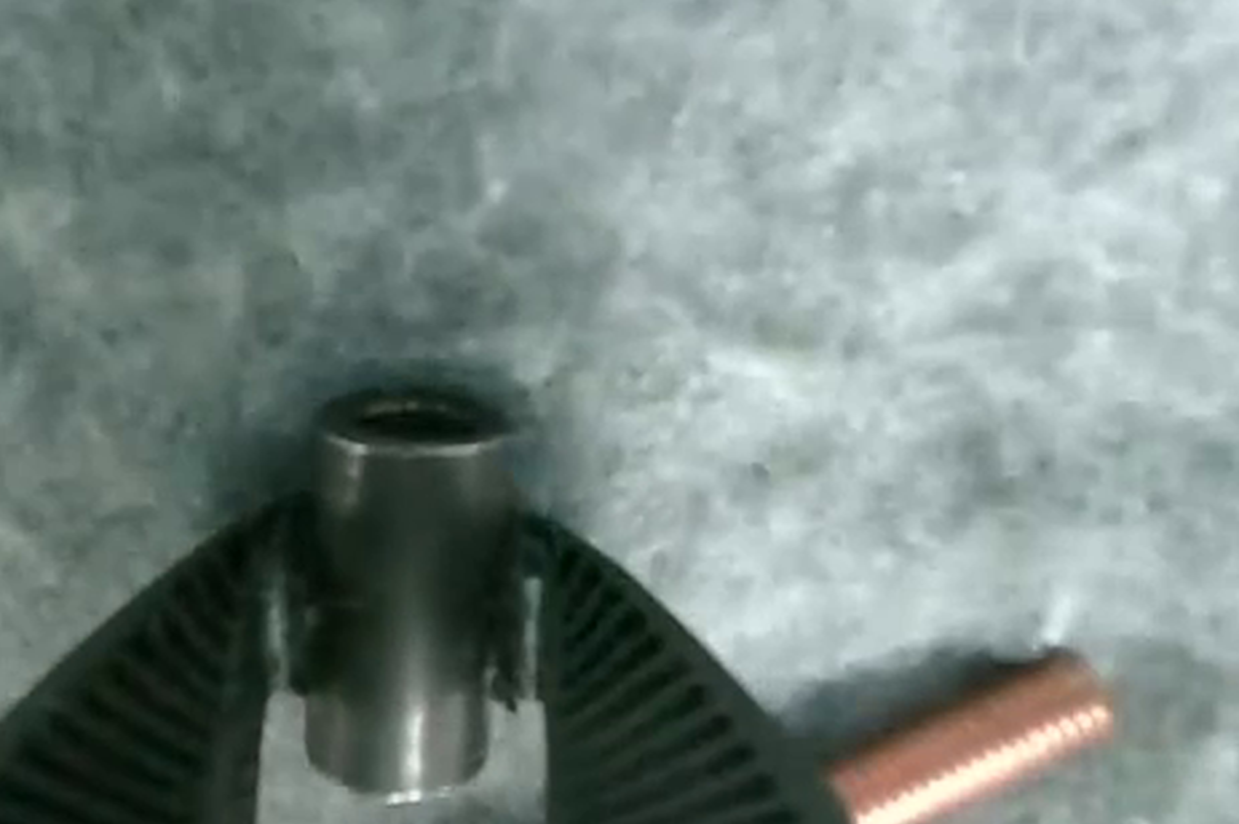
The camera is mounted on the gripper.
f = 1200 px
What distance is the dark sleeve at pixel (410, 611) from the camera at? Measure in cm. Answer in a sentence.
The dark sleeve at pixel (410, 611) appears at a camera distance of 10.8 centimetres.
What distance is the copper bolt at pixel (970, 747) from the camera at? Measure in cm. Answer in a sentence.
The copper bolt at pixel (970, 747) appears at a camera distance of 12.0 centimetres.
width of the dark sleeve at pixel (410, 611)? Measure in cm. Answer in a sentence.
The width of the dark sleeve at pixel (410, 611) is 2.4 centimetres.
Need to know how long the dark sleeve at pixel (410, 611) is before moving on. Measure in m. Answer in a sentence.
Lengthwise, the dark sleeve at pixel (410, 611) comes in at around 0.038 metres.
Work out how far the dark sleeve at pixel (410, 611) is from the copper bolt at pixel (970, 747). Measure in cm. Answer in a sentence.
The distance from the dark sleeve at pixel (410, 611) to the copper bolt at pixel (970, 747) is 5.8 centimetres.
